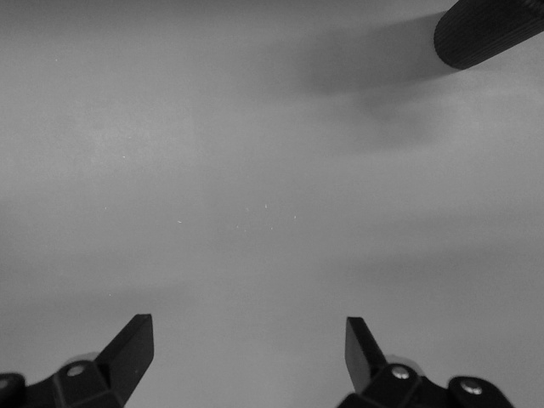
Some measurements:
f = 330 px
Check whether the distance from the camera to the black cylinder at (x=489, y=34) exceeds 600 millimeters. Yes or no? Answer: no
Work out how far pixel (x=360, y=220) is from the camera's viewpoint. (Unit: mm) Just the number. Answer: 561
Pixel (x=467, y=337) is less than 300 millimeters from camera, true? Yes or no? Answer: no
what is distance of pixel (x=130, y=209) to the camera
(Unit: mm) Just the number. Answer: 568
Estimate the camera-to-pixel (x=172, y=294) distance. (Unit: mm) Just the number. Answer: 588
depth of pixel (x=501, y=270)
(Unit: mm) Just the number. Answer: 567
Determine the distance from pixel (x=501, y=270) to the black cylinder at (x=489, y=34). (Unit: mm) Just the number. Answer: 387
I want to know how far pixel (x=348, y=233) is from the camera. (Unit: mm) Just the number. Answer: 565
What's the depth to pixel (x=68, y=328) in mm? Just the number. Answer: 602
